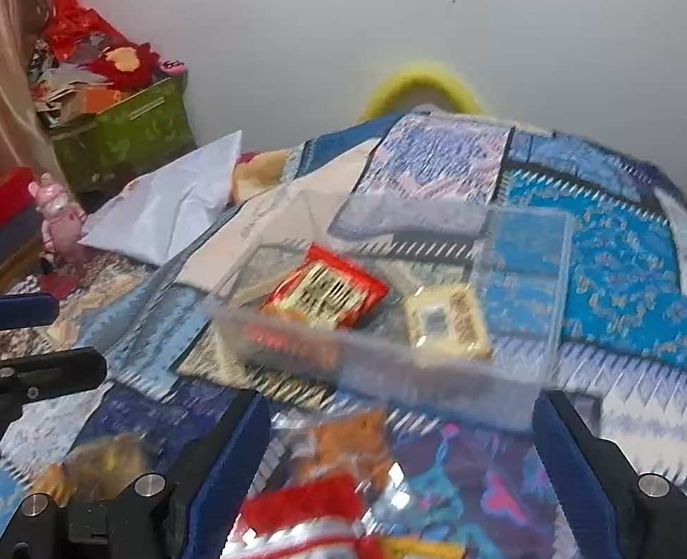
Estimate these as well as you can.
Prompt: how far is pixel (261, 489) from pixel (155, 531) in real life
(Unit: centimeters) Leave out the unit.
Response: 23

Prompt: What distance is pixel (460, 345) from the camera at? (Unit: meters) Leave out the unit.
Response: 0.29

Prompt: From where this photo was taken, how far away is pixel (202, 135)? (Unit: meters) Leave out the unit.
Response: 1.76

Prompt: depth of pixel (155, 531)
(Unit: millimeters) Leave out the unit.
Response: 63

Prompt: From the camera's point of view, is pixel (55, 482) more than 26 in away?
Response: no

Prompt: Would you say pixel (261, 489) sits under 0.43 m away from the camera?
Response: yes

